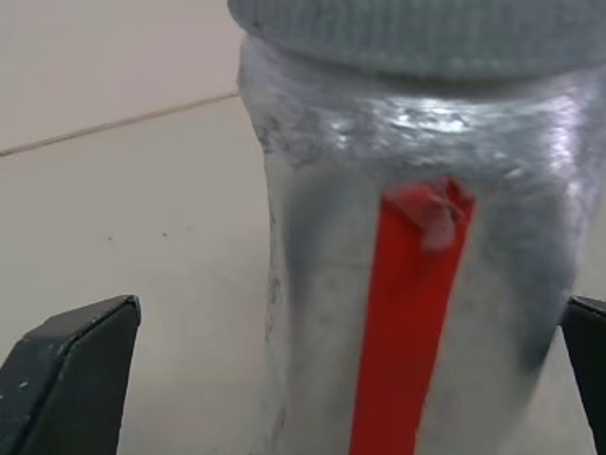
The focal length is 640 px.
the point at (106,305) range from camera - 0.095 meters
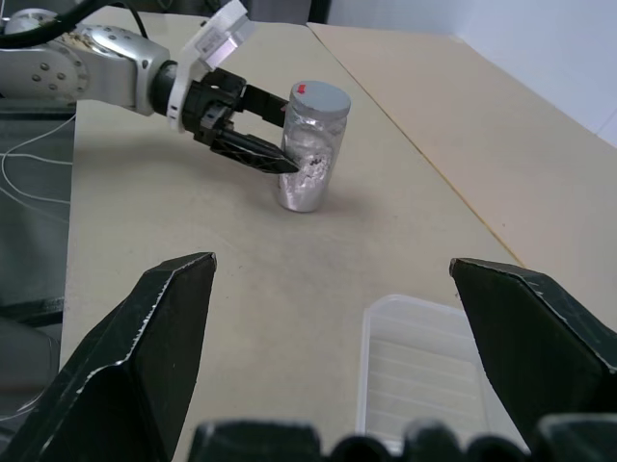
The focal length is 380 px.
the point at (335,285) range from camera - 0.314 meters
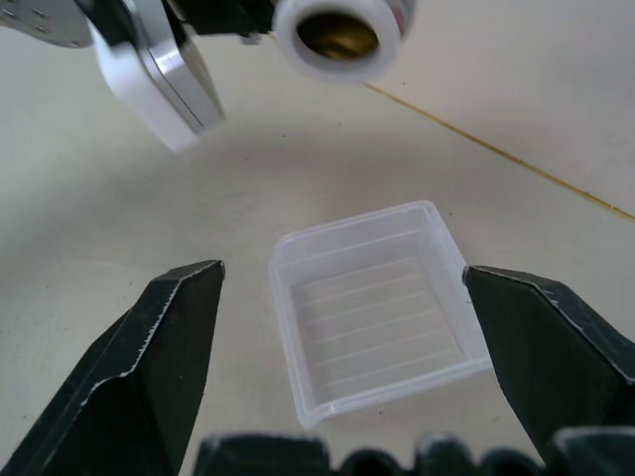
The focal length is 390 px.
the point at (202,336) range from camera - 0.086 meters
